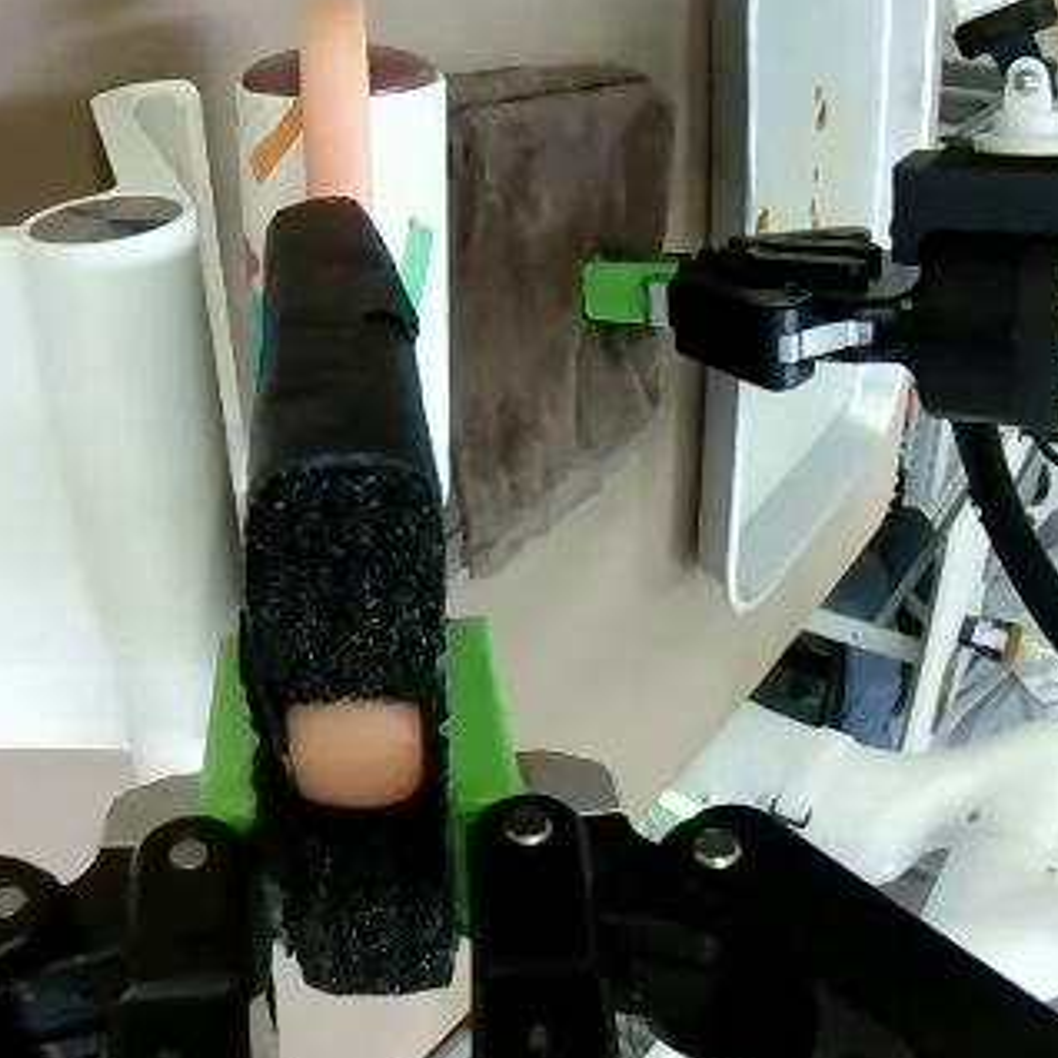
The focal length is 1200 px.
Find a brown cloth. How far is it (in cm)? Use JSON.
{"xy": [557, 148], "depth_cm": 38.7}
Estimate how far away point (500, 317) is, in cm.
38.3
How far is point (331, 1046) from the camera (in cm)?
43.5
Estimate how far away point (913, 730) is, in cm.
201.4
